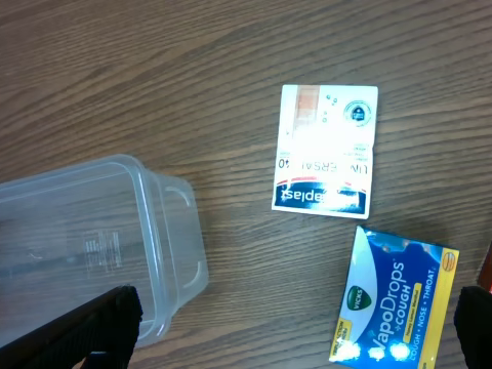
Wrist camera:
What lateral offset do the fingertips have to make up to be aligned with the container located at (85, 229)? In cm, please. left 22.0
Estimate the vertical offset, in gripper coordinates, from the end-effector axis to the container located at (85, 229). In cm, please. down 11.7
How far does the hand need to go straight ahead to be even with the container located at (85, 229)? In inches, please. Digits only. 8.8
